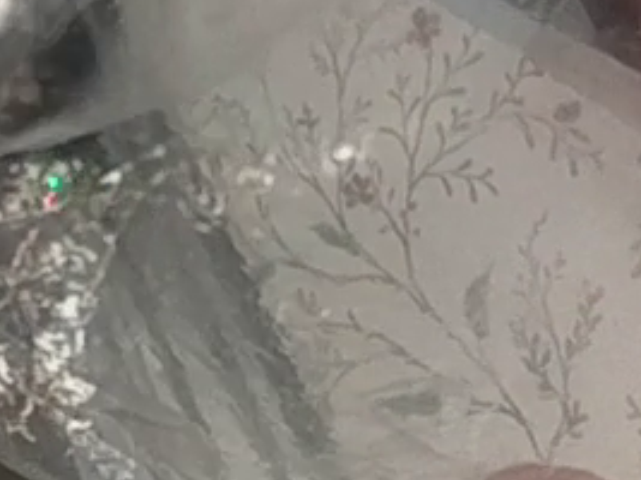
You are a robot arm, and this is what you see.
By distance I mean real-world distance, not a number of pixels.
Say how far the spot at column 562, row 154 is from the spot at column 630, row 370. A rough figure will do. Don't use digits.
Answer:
eight centimetres
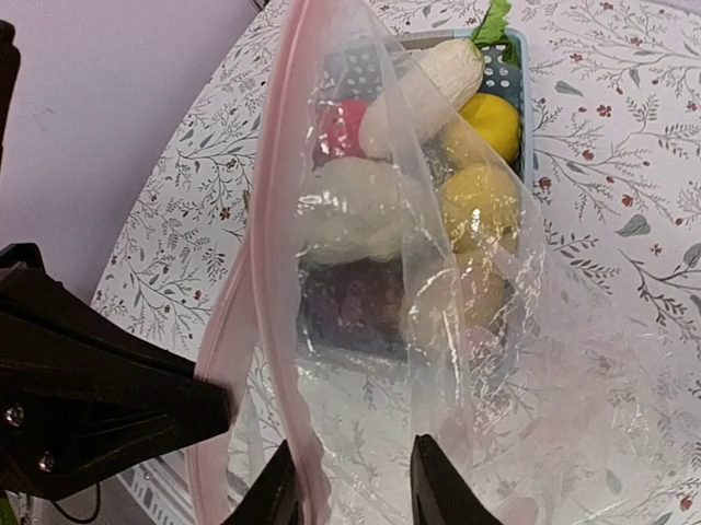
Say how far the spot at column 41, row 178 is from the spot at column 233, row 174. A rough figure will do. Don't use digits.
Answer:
thirty-three centimetres
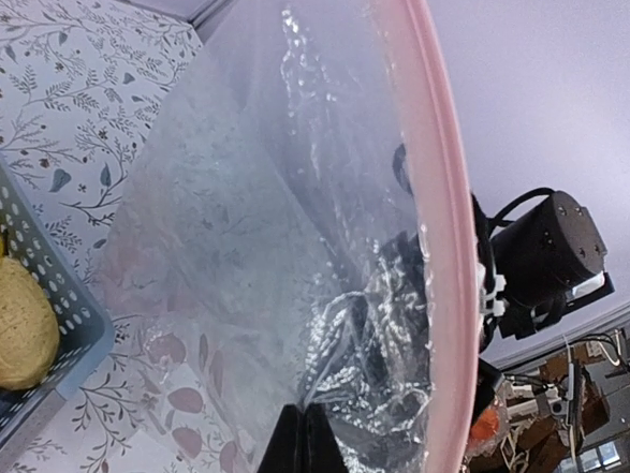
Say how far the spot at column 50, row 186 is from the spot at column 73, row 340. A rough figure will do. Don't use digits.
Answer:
sixteen centimetres
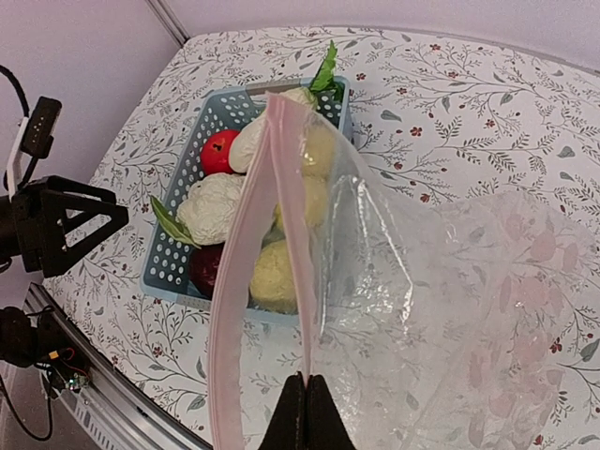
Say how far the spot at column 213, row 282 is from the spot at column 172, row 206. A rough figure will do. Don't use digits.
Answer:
twelve centimetres
